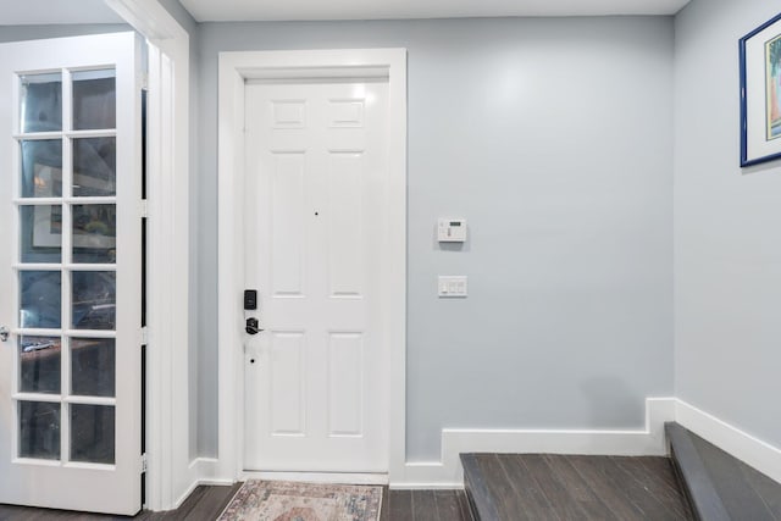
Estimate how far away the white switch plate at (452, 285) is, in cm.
201.4
